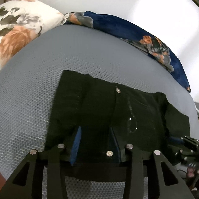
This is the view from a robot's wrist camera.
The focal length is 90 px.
spatial distance the dark blue floral blanket at 148,39 to pixel 79,34: 34.3 cm
larger camera distance the dark blue floral blanket at 148,39 or pixel 33,53: The dark blue floral blanket at 148,39
camera-to-pixel 133,112 distance: 18.8 cm
point-to-point distance pixel 33,53–pixel 35,55: 1.4 cm
straight-line distance pixel 133,112 to pixel 67,144: 15.1 cm
pixel 67,144 distance from viewpoint: 7.8 cm
closer to viewer pixel 35,55 vs pixel 26,137: Pixel 26,137
